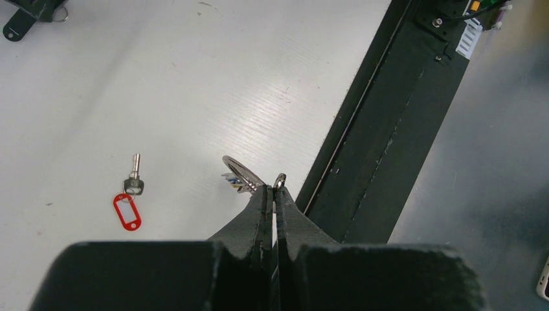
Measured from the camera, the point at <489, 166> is 45.2 cm away.
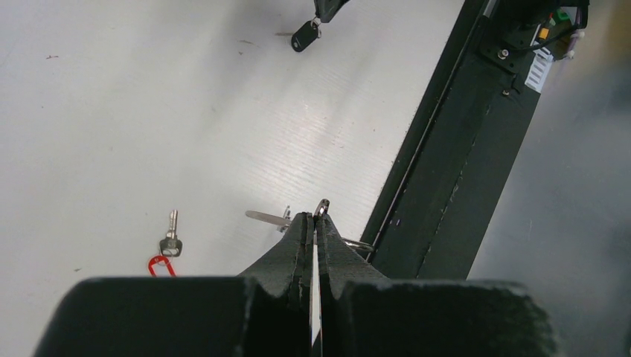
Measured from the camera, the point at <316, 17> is 35.4 cm away.
